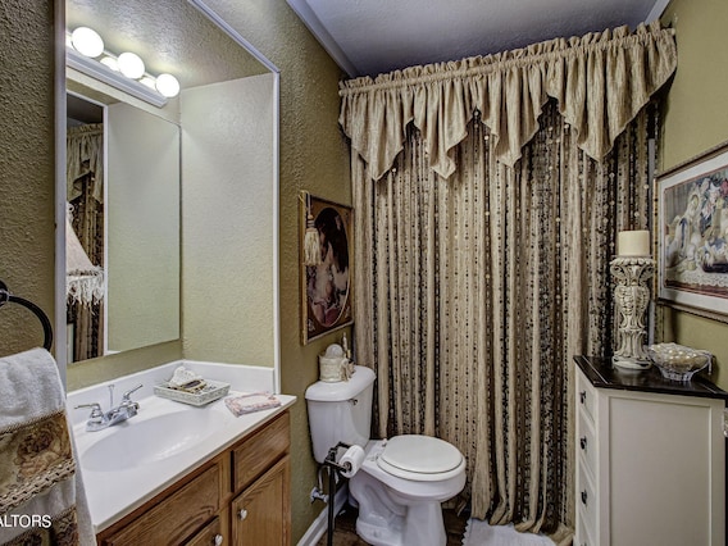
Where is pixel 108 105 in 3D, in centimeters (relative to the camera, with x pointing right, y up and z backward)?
(-101, 66, -153)

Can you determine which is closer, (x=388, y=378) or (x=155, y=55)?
(x=155, y=55)

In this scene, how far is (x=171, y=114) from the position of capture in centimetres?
180

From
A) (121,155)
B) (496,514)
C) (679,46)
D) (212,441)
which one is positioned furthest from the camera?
(496,514)

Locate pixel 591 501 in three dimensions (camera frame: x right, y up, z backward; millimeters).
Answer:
(939, -948, -1700)

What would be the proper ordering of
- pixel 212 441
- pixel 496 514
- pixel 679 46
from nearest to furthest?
1. pixel 212 441
2. pixel 679 46
3. pixel 496 514

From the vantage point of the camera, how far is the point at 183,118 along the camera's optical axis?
184 cm

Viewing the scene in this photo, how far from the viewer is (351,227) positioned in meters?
2.55

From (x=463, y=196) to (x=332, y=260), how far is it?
0.87 meters

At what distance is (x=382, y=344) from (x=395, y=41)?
178 cm

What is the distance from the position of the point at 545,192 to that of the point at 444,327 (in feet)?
3.14

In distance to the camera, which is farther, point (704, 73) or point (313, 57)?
point (313, 57)

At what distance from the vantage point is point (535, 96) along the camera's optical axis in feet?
7.03

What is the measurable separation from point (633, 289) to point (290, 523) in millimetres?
1830

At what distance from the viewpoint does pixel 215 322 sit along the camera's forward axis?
182cm

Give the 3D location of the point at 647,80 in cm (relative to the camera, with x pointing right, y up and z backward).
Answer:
(137, 93, -200)

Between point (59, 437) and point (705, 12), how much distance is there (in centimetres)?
249

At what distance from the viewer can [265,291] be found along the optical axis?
174 centimetres

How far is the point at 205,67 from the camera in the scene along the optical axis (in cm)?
168

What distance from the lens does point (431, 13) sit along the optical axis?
6.64 feet

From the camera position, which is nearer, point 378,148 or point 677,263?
point 677,263

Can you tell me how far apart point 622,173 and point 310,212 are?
1.64 metres

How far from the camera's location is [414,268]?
8.19 ft
